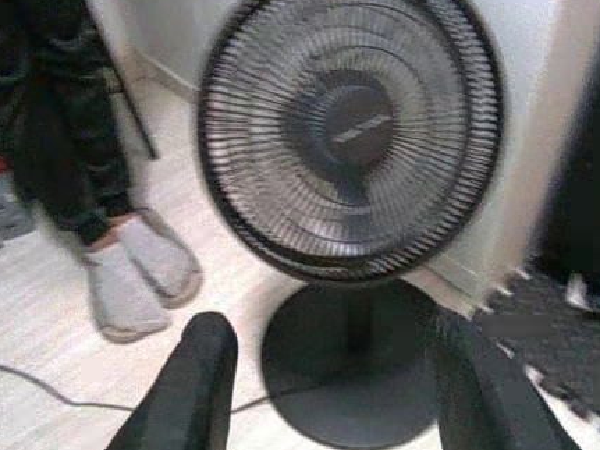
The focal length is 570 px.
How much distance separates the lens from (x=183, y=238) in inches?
43.47

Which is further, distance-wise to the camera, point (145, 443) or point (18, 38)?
point (18, 38)

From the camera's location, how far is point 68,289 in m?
1.046

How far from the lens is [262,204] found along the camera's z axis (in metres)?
0.570

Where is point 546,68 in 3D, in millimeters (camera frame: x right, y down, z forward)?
(269, -170, 632)

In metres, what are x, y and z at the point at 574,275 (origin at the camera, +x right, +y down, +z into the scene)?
(0.440, 0.081, 0.916)

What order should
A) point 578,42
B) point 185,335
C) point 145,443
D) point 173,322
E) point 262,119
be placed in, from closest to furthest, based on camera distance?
point 145,443 < point 185,335 < point 262,119 < point 578,42 < point 173,322

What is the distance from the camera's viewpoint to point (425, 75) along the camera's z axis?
0.585 meters

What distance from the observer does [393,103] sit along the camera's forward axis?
0.581 m

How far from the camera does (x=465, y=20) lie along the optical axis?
1.837 feet

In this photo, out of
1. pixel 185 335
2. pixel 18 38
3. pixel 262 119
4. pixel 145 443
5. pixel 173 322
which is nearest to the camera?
pixel 145 443

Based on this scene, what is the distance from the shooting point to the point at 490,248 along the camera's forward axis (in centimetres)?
85.7

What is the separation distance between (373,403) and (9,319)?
0.670 metres

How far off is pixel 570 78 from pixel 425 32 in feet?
0.747

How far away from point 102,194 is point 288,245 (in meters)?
0.526

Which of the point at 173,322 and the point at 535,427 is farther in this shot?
the point at 173,322

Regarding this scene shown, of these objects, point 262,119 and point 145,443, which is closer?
point 145,443

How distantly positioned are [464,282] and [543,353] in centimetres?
16.1

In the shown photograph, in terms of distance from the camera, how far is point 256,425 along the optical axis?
84.0cm

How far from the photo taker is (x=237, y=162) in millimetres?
550

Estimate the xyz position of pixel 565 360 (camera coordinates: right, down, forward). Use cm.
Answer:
(40.1, 20.4, 85.6)

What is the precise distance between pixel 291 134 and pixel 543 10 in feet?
0.944

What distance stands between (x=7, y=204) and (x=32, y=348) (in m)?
0.314
